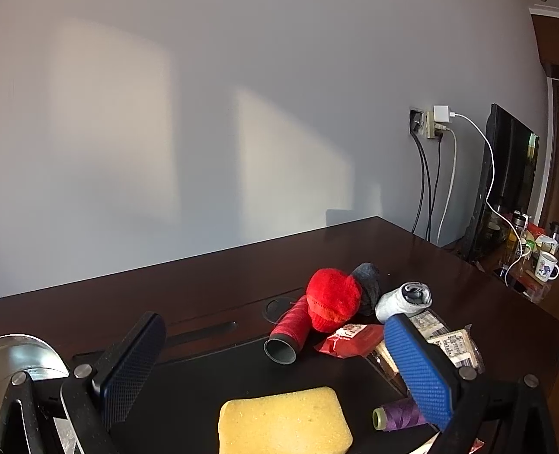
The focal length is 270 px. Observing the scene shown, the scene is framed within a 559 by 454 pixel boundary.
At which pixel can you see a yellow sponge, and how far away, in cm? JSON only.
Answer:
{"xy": [284, 428], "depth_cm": 17.0}

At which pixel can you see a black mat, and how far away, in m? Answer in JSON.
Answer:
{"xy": [184, 398], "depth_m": 0.220}

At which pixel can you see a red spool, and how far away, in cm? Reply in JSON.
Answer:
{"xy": [291, 329], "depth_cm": 27.4}

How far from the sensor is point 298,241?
562mm

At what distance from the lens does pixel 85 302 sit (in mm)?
353

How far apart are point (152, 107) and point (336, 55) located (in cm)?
39.0

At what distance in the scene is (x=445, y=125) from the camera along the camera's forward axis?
27.68 inches

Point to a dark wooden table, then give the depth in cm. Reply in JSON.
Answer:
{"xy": [194, 286], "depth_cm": 41.6}

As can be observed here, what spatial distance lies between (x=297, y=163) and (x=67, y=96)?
0.462 metres

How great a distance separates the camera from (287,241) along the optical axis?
56.2 cm

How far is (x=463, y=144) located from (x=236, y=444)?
108.1 cm

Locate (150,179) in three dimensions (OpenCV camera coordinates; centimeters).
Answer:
(-22.3, -8.5, 41.6)

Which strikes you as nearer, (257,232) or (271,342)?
(271,342)

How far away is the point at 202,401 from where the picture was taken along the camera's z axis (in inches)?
8.63

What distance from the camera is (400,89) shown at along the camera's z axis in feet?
1.911

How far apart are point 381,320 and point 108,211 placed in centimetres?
46.7

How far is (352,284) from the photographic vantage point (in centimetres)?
28.5

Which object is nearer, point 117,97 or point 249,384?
point 249,384

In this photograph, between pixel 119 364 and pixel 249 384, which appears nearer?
pixel 119 364

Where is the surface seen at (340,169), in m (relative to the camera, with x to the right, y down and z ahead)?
(0.138, -0.132, 0.584)

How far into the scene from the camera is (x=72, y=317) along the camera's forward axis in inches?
12.34
